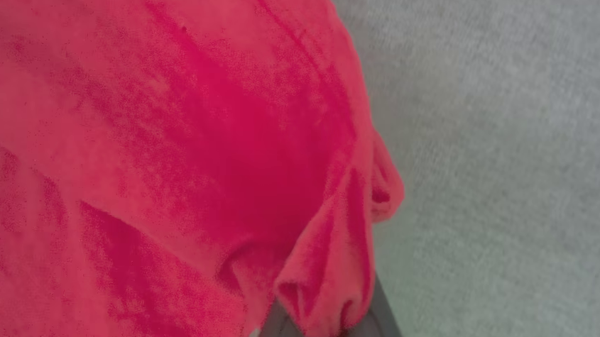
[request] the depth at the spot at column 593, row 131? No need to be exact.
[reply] 5 in, roughly.
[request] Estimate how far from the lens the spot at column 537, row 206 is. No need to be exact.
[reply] I'd say 5 in.
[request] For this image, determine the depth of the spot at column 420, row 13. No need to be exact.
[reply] Depth: 6 in.
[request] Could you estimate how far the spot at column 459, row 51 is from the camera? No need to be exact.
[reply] 5 in.
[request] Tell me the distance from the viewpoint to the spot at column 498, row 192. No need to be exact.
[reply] Its depth is about 5 in.
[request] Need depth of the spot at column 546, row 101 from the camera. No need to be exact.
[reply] That's 5 in.
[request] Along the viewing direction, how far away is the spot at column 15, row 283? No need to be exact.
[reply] Roughly 6 in from the viewpoint.
